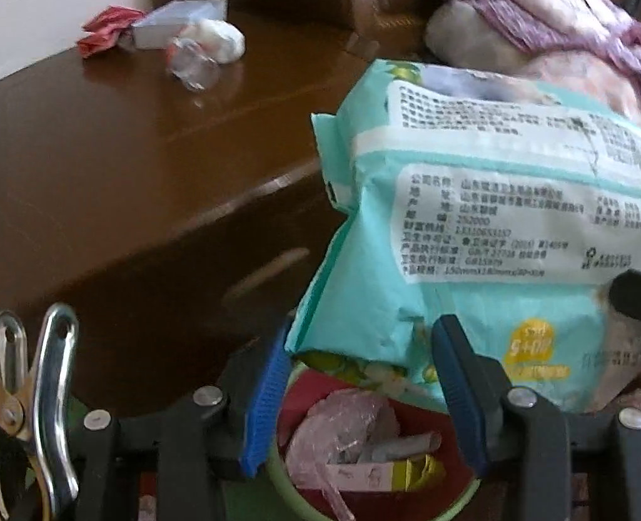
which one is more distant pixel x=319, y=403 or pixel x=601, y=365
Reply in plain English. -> Comparing how far pixel x=319, y=403 and pixel x=601, y=365 are from the camera, the farther is pixel x=319, y=403.
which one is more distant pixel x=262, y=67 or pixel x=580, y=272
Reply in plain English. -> Comparing how far pixel x=262, y=67 and pixel x=580, y=272 are from the camera, the farther is pixel x=262, y=67.
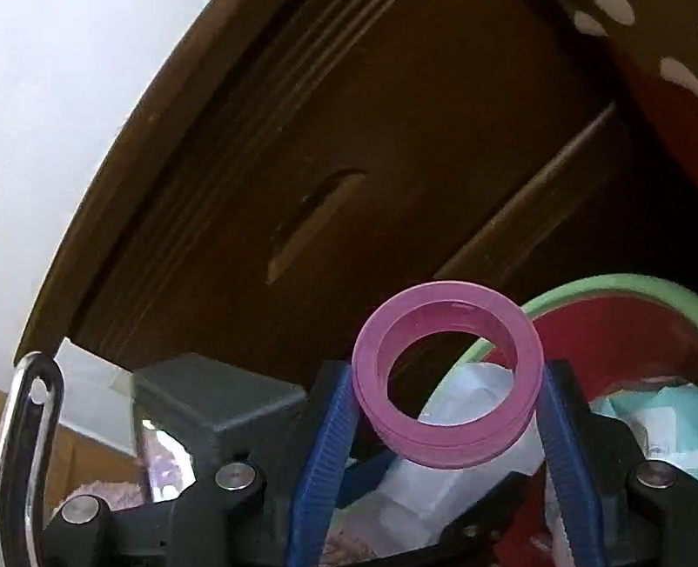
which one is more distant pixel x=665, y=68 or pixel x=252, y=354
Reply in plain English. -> Comparing how far pixel x=665, y=68 and pixel x=252, y=354 are from the camera, the farther is pixel x=252, y=354.
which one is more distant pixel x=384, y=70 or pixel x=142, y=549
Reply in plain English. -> Comparing how far pixel x=384, y=70 and pixel x=142, y=549 are from the camera, the farther is pixel x=384, y=70.
